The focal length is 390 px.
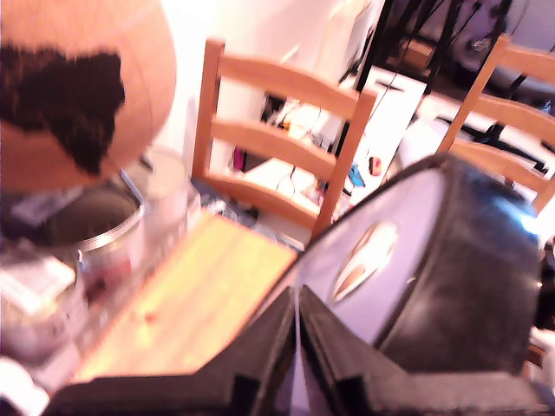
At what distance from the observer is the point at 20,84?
0.846ft

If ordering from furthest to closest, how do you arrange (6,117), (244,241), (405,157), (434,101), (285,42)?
(434,101)
(405,157)
(285,42)
(244,241)
(6,117)

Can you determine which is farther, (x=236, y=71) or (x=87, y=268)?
(x=236, y=71)

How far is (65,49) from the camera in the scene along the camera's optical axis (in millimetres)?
264

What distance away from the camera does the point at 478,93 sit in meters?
1.005

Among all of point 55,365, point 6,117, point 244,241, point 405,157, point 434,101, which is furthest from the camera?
point 434,101

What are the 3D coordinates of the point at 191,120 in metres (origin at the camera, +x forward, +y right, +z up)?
(0.889, -0.202, 0.195)

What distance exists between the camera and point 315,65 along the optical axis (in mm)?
1592

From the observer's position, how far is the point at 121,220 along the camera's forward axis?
0.447 meters

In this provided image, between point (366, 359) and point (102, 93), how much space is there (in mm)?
280

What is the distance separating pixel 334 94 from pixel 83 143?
0.484m

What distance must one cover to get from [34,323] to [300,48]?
1219mm

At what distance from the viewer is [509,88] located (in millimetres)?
1661

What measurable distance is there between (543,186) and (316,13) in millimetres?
898

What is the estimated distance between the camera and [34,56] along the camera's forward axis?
0.836 ft

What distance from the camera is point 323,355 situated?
0.087 m

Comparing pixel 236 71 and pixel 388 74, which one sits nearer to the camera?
pixel 236 71

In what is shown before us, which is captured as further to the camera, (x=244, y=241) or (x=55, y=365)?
(x=244, y=241)

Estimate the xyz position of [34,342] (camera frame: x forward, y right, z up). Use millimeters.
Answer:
(373, -233, -129)

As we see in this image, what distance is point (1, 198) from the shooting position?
0.442 meters

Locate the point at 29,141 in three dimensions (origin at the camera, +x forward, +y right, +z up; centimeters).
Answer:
(28.1, -17.9, 4.7)

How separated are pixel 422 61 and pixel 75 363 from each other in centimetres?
266.9

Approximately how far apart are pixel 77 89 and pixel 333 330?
264 mm
